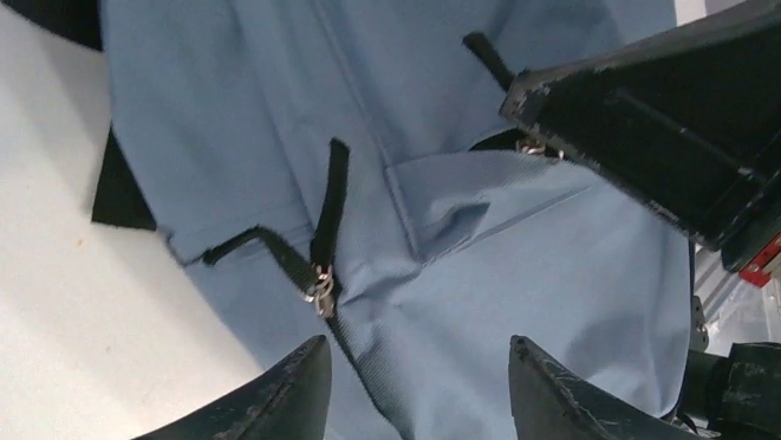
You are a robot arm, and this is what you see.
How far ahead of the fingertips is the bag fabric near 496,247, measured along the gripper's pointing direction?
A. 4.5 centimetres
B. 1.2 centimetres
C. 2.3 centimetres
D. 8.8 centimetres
D
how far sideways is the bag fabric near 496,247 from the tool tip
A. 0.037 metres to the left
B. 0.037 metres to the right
B
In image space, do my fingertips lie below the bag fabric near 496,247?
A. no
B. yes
B
